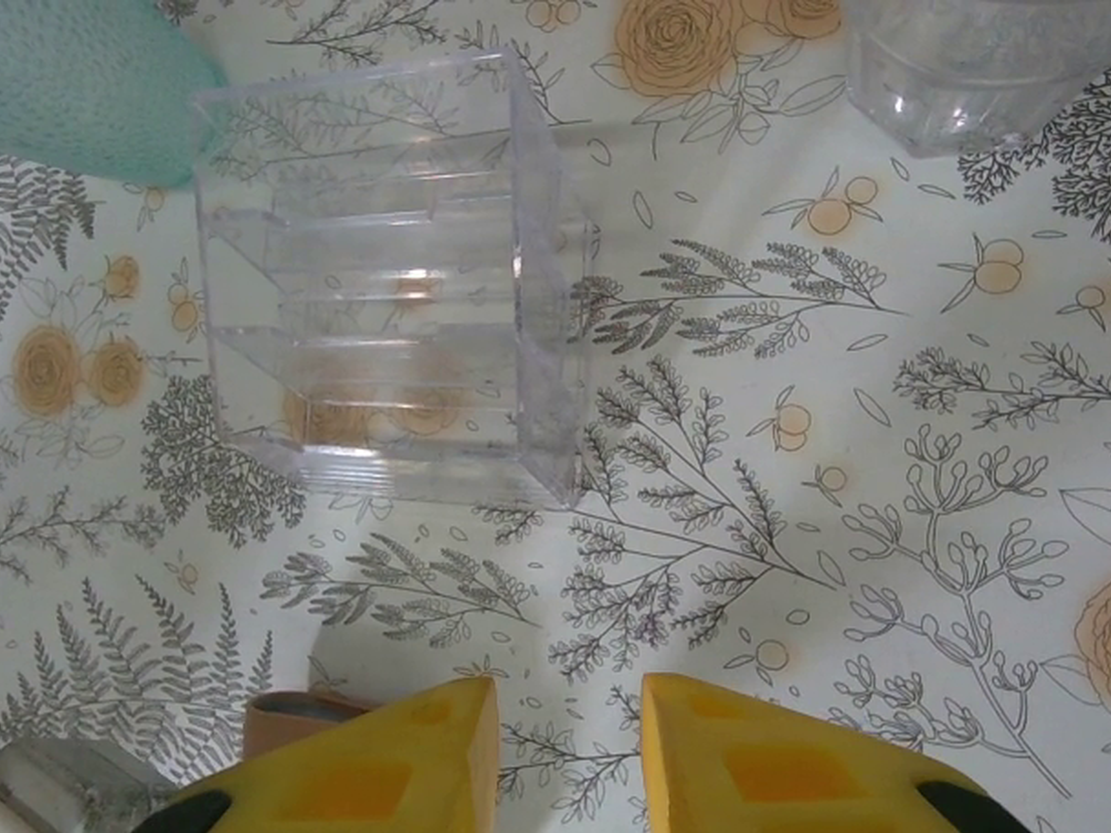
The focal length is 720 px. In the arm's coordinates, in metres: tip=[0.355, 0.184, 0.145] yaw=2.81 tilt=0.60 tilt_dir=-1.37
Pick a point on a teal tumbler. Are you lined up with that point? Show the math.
Teal tumbler: at (83, 83)
Spot straight below the gripper: (707, 581)
Gap right in the image: about -0.175 m
Gap up in the image: about 0.156 m
Image right, in the arm's axes = (cos(yaw), sin(yaw)) = (cos(2.81), sin(2.81)) = (-0.946, 0.326)
Image up, in the arm's axes = (-sin(yaw), cos(yaw)) = (-0.326, -0.946)
Move = gap right * image right + gap up * image up = -0.175 * (-0.946, 0.326) + 0.156 * (-0.326, -0.946) = (0.115, -0.205) m
Goal = tip + move = (0.355, 0.184) + (0.115, -0.205) = (0.470, -0.021) m
Distance to move = sqrt(0.115^2 + (-0.205)^2) = 0.235 m
Lined up (within 0.02 m)? 0.235 >= 0.02, so no
